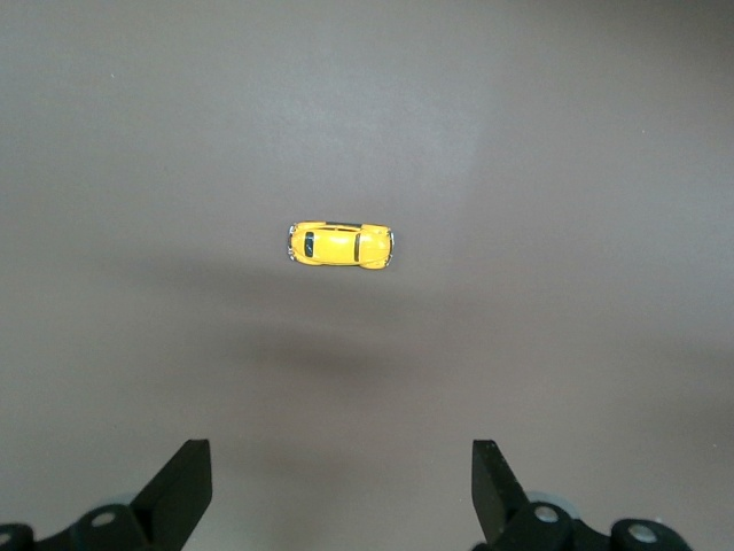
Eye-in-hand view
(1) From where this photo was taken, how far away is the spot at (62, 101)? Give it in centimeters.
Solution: I'd estimate 40.9 centimeters.
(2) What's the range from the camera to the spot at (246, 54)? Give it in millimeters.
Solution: Maybe 414 millimeters.
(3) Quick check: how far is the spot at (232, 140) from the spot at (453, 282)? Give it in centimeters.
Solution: ~26.5 centimeters
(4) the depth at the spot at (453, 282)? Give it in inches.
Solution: Roughly 18.7 inches.
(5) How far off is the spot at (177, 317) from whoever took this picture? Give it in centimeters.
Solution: 46.3 centimeters.
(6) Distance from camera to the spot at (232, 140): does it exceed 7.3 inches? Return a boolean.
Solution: True
